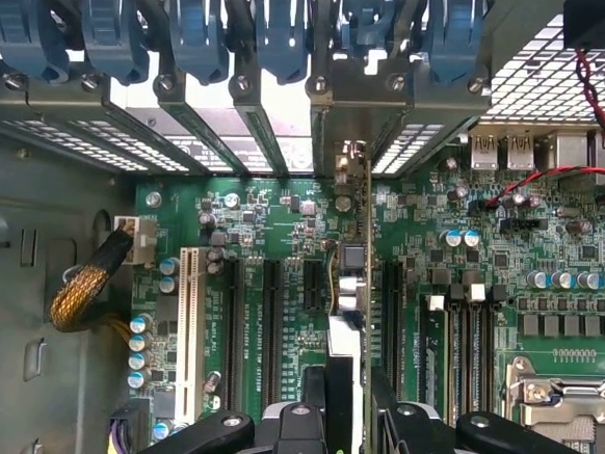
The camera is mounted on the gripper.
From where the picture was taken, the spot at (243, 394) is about 0.21 m away.
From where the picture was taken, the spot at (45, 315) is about 0.16 m away.
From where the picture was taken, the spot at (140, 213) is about 0.22 m away.
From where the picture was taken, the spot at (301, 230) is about 0.22 m away.
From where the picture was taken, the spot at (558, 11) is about 0.09 m away.
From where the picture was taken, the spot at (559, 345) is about 0.21 m away.
